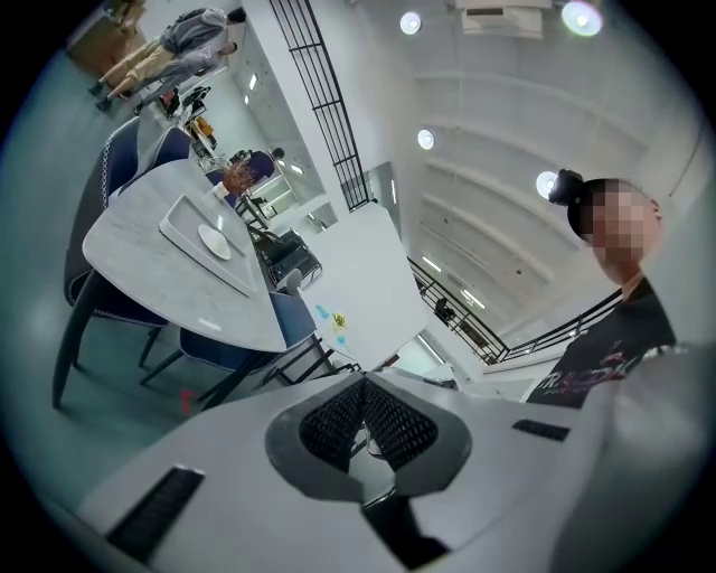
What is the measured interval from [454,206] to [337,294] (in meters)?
4.972

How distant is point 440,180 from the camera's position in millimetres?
4839

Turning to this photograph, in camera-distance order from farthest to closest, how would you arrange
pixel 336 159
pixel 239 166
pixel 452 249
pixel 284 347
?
1. pixel 452 249
2. pixel 336 159
3. pixel 239 166
4. pixel 284 347

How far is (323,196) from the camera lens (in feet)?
13.792

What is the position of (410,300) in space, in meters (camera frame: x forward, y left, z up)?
(3.323, -0.986, -0.247)

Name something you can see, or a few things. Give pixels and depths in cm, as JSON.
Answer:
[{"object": "plate", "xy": [215, 242], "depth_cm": 48.8}]

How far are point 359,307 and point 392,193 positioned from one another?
4.544 metres

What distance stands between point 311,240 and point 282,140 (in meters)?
3.149

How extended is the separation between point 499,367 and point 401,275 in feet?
12.439

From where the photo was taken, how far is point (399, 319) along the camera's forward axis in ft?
10.453

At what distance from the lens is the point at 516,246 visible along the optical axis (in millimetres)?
3869

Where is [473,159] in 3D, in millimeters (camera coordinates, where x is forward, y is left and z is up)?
(3411, -3047, 3488)

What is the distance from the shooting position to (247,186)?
32.75 inches

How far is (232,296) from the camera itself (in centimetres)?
44.9

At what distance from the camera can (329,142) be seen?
3.303m

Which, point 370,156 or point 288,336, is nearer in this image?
point 288,336

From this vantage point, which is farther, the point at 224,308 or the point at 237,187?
the point at 237,187

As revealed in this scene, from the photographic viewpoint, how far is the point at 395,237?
414.2cm
